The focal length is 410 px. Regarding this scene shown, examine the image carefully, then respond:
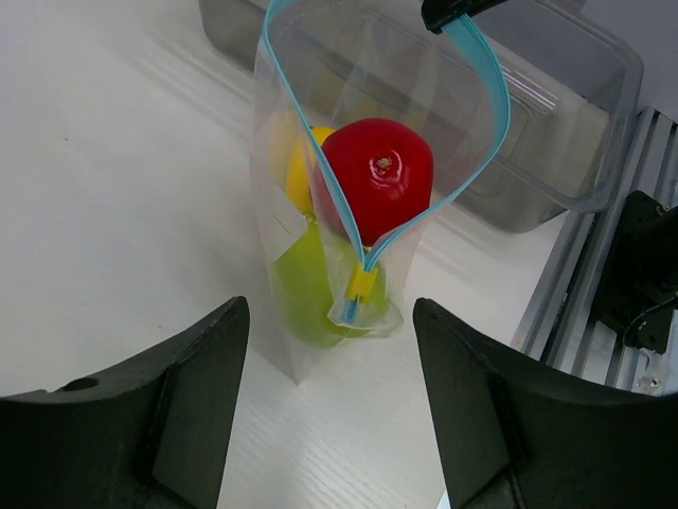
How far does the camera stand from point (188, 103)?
14.66 inches

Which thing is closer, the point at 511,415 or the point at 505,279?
the point at 511,415

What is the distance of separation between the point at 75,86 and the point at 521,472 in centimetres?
42.4

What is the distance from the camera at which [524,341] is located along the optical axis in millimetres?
342

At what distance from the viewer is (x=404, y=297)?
1.087 feet

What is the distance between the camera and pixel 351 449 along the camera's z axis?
0.27m

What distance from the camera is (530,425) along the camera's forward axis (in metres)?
0.07

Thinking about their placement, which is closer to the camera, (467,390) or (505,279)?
(467,390)

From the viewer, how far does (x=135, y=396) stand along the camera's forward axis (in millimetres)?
67

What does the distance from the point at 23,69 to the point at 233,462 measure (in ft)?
1.19

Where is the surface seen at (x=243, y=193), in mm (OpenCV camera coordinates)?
(-80, -53, 340)

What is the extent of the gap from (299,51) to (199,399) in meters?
0.31

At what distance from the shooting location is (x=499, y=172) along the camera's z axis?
32.2cm

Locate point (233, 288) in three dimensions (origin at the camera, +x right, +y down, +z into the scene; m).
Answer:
(-0.077, 0.022, 0.298)

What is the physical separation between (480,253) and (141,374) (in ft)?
1.11

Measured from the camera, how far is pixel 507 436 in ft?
0.24

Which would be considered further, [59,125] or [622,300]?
[622,300]
